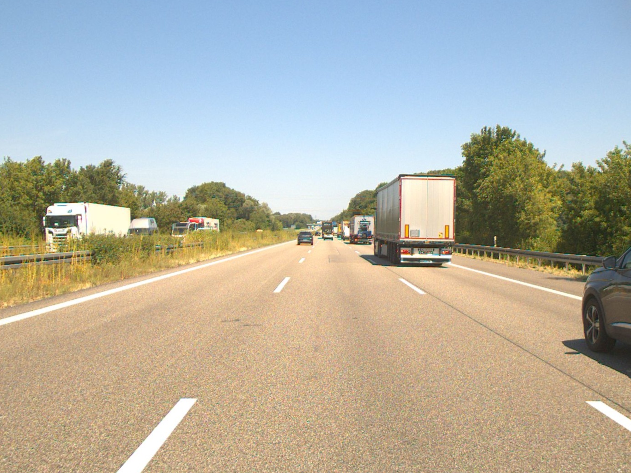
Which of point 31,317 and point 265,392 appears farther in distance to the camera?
point 31,317

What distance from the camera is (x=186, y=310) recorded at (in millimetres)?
14124

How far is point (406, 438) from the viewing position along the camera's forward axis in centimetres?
540

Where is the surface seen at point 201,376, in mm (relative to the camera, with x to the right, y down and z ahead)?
(-1182, 1394, 7707)

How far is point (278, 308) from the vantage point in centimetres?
1452

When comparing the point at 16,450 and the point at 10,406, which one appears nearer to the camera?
the point at 16,450

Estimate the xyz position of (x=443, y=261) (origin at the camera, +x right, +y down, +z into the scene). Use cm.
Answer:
(561, 103, 3201)

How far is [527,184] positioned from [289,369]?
4255 cm

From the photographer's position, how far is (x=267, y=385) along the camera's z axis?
24.1 ft

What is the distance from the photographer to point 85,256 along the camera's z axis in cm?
2130

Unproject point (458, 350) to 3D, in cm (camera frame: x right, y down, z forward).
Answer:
(186, 142, 952)

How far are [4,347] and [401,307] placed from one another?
7844 millimetres

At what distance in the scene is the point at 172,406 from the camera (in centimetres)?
648

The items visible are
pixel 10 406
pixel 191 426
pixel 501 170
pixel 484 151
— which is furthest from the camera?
pixel 484 151

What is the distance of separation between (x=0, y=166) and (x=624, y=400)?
7945 centimetres

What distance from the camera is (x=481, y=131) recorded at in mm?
61901

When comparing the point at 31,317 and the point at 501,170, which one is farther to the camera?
the point at 501,170

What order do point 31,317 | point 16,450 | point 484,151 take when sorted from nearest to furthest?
point 16,450 → point 31,317 → point 484,151

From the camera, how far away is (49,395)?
6.92 metres

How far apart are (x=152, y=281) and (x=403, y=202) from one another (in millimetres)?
13291

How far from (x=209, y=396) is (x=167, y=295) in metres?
10.8

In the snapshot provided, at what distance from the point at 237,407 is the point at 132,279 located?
17.2 m

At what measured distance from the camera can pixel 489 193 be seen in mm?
55215
